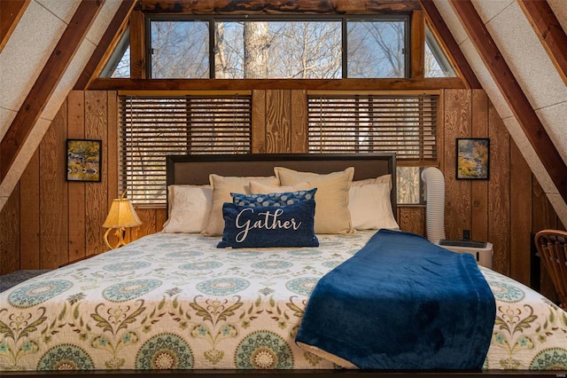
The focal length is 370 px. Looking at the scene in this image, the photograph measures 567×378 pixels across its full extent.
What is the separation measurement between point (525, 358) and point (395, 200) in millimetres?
1979

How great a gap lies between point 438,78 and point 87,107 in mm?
3046

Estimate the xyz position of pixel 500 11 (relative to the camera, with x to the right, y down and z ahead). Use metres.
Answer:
(1.36, -1.11, 2.31)

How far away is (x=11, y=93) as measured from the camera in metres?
2.46

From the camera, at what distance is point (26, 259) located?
3125mm

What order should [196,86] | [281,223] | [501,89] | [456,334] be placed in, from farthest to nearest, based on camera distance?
[196,86] > [501,89] > [281,223] > [456,334]

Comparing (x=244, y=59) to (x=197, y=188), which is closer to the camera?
(x=197, y=188)

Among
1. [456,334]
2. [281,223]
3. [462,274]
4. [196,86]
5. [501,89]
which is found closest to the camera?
[456,334]

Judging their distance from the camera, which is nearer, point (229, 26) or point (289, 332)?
point (289, 332)

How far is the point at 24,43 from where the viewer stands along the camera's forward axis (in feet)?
7.46

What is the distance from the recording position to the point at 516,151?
3.12 meters

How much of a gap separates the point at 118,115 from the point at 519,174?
3.46m

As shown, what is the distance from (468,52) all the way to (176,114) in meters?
2.49

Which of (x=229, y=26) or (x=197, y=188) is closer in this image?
(x=197, y=188)

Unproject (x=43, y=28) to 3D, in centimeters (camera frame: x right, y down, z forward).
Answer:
(-152, -102, 234)

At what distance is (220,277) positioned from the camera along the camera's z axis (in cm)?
136

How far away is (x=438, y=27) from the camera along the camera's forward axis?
10.0 feet

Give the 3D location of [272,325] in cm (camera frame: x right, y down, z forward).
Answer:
(-3, 42, 113)

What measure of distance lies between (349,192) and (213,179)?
1.01 m

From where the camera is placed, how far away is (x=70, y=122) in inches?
124

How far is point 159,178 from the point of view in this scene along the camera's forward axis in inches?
128

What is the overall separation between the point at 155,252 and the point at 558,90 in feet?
8.55

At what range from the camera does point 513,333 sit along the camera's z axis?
3.64 feet
